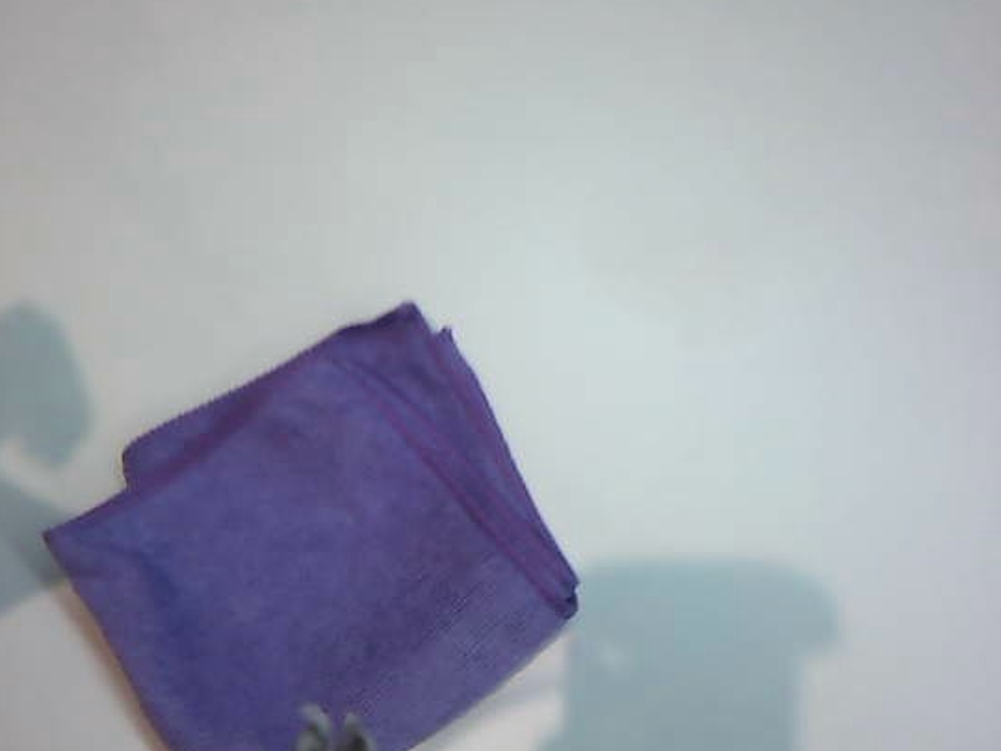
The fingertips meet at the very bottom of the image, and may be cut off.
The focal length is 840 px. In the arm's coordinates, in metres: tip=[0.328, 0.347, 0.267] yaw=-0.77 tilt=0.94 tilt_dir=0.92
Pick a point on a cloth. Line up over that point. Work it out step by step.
Cloth: pixel (325, 538)
Where the gripper would land: (493, 742)
Gap right in the image ≈ -0.063 m
Gap up in the image ≈ 0.072 m
Image right, in the arm's axes = (cos(yaw), sin(yaw)) = (cos(-0.77), sin(-0.77)) = (0.718, -0.696)
Image up, in the arm's axes = (-sin(yaw), cos(yaw)) = (0.696, 0.718)
Move = gap right · image right + gap up · image up = -0.063 · (0.718, -0.696) + 0.072 · (0.696, 0.718) = (0.005, 0.096) m
Goal = tip + move = (0.328, 0.347) + (0.005, 0.096) = (0.333, 0.443) m
Length of the move = √(0.005² + 0.096²) = 0.096 m
Lined up before moving (within 0.02 m)? 0.096 ≥ 0.02, so no
